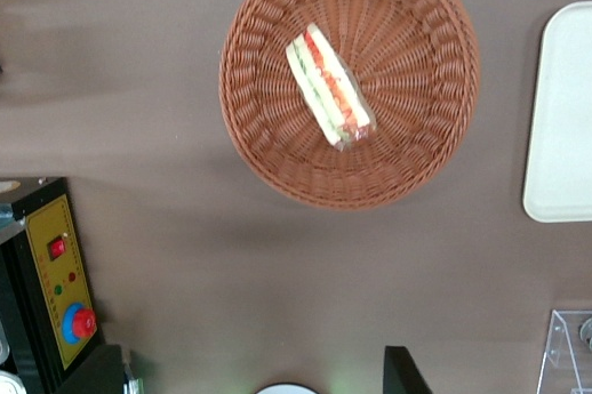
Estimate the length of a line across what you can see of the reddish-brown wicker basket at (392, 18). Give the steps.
True size ≈ 28.8 cm
Opposite edges: (230, 28), (467, 123)
Size in the image = √((467 - 230)² + (123 - 28)²) = 255 px
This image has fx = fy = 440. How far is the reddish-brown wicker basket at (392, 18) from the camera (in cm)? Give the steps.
Depth = focal length × true size / size in the image = 440 × 28.8 / 255 = 49.7 cm
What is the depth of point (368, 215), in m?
0.615
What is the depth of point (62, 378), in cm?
61.6
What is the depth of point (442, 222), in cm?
60.9
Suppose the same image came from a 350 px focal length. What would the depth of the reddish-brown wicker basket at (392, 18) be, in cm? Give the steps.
Depth = focal length × true size / size in the image = 350 × 28.8 / 255 = 39.5 cm
